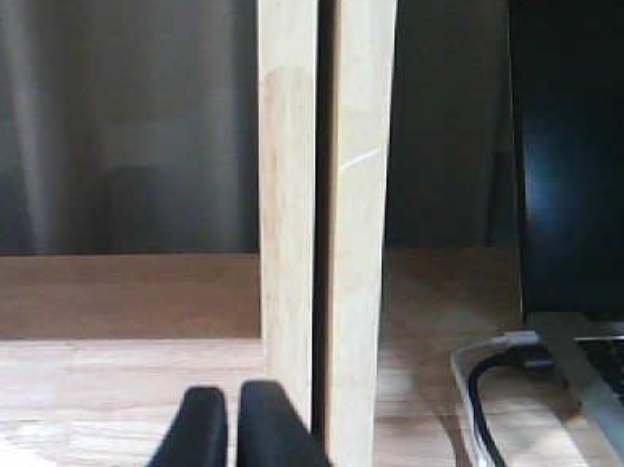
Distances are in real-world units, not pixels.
A straight line from point (x=573, y=215) to point (x=411, y=55) would be 19.1cm long.
Measured from the camera, point (x=556, y=68) is 50.4cm away.
Point (x=453, y=420) lies at roughly 41.7cm from the camera.
Of point (x=139, y=222) and point (x=573, y=215), nearest the camera position is point (x=573, y=215).
Point (x=139, y=222) and point (x=110, y=294) are 13.8cm apart.
